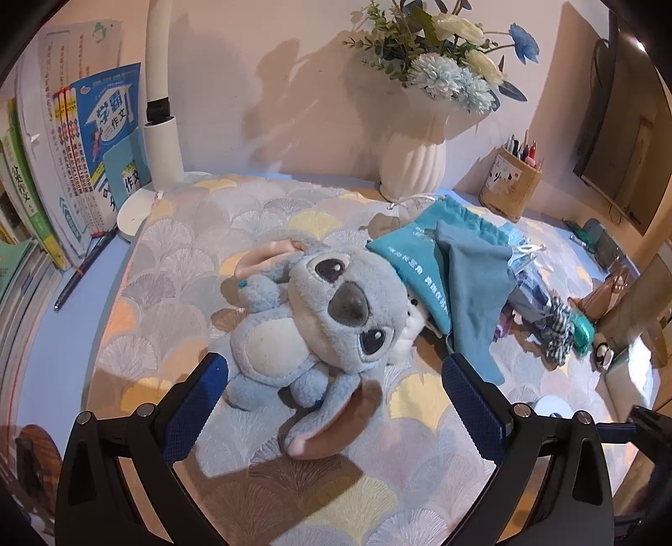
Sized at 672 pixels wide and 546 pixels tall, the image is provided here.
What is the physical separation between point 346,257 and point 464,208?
159 millimetres

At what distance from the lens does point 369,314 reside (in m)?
0.127

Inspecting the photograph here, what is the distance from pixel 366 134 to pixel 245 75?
7.74 inches

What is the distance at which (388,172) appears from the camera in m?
0.315

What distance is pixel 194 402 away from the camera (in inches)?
2.95

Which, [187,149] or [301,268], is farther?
[187,149]

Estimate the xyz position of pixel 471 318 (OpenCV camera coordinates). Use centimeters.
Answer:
(10.6, 2.9, 17.8)

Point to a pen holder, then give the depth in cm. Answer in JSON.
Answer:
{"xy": [510, 185], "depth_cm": 34.3}

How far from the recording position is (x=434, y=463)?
13.2cm

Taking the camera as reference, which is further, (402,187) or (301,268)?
(402,187)

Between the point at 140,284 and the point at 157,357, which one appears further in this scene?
the point at 140,284

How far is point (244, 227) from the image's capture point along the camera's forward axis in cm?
25.5

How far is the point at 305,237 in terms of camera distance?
25.9 centimetres

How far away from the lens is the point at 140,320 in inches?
6.53

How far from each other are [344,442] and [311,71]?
0.394m

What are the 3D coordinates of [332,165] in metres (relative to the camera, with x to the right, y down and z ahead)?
(-0.002, -0.179, 0.374)

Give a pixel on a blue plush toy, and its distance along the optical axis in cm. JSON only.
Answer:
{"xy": [311, 318], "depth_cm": 13.1}

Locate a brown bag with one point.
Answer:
(605, 294)

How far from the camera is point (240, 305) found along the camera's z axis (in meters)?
0.196

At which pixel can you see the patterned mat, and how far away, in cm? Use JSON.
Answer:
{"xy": [201, 234], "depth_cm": 23.6}

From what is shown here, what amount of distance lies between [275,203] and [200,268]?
124 mm
